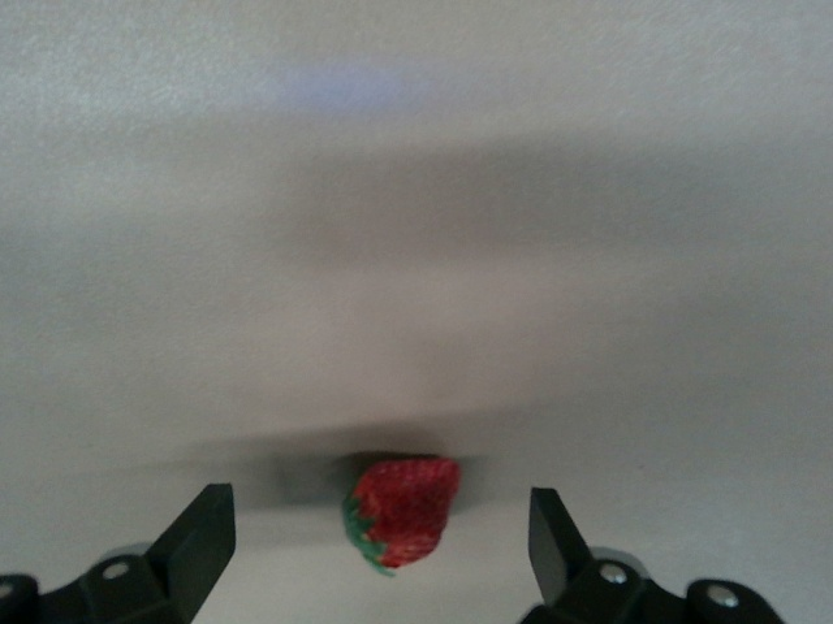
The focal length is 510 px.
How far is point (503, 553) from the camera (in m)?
0.181
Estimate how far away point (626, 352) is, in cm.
15.7
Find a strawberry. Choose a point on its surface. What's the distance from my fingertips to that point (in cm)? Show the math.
Where the fingertips would meet: pixel (386, 497), depth ~ 16.4 cm
Strawberry: pixel (397, 506), depth ~ 14.9 cm
Ahead = object depth - fingertip depth = 14.9 - 16.4 = -1.5 cm
Right of the fingertips ~ 0.4 cm
Down from the fingertips ~ -0.2 cm
Distance = sqrt(ahead**2 + right**2 + down**2) = sqrt((-1.5)**2 + 0.4**2 + (-0.2)**2) = 1.6 cm
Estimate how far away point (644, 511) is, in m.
0.178
